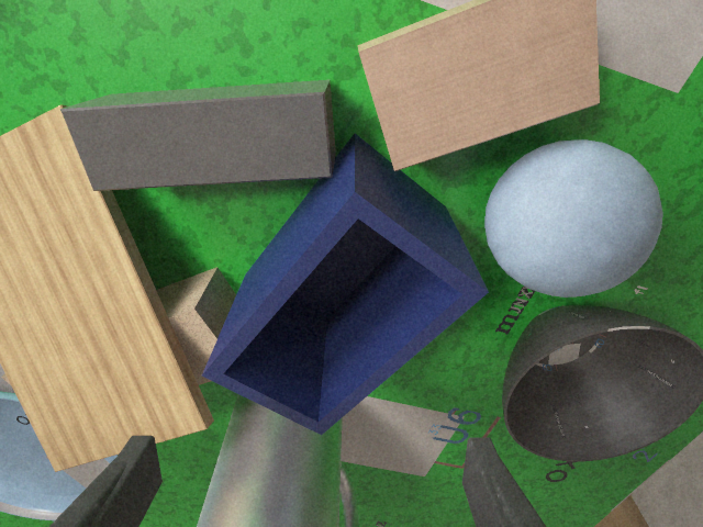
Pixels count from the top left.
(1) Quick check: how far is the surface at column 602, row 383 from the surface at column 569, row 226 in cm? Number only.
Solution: 15.2
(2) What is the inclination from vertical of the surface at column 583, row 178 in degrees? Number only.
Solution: 38
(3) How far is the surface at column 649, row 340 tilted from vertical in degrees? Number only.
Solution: 29
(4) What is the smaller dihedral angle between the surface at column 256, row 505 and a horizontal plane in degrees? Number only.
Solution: 90
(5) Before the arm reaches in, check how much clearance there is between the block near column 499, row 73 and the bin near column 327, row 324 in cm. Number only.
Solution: 0.6
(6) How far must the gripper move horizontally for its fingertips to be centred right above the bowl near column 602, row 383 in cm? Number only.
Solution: 14.8
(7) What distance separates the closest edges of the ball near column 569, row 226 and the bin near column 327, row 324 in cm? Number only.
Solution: 1.2
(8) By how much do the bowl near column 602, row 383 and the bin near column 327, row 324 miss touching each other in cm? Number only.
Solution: 6.5
